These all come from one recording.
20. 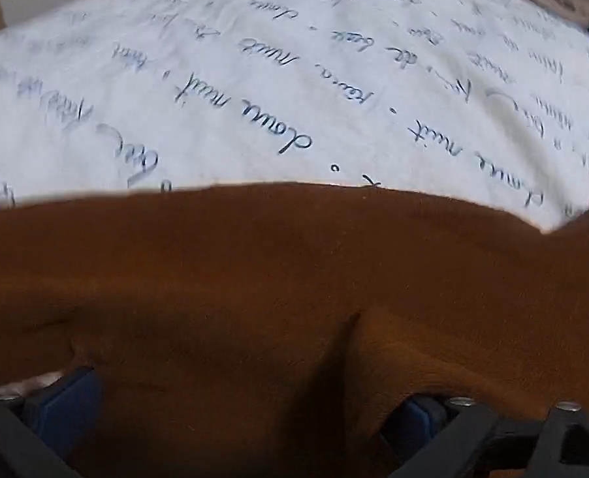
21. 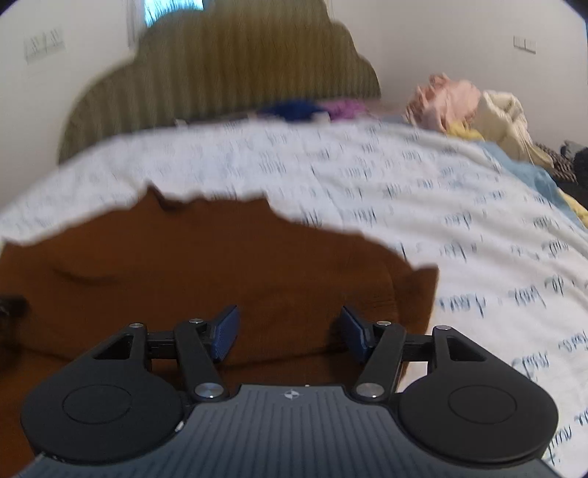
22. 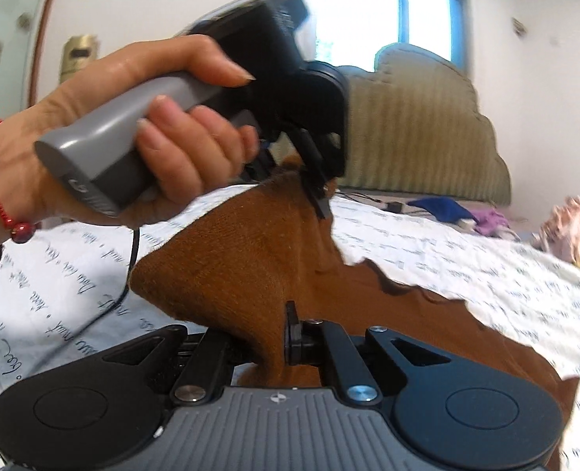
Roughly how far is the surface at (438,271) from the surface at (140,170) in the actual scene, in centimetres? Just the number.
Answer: 46.5
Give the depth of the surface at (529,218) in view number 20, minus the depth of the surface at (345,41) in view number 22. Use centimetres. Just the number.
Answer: -84.6
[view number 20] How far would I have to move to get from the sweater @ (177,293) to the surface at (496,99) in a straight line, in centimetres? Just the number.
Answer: 27.1
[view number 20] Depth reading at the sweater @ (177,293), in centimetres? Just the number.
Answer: 18.9
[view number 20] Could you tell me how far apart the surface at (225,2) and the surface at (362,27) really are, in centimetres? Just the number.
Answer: 13.4
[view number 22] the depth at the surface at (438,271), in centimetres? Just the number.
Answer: 44.4
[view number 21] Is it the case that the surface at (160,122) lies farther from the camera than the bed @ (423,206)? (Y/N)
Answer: Y.
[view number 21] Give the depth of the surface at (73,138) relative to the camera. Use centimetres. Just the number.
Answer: 71.6
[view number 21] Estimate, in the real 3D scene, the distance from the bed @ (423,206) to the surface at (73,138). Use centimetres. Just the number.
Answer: 110.3
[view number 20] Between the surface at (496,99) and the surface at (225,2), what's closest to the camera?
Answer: surface at (496,99)
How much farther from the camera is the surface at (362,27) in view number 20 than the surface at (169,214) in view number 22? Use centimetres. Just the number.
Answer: 24.3
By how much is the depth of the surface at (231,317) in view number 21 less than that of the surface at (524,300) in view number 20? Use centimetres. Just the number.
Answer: 10.0
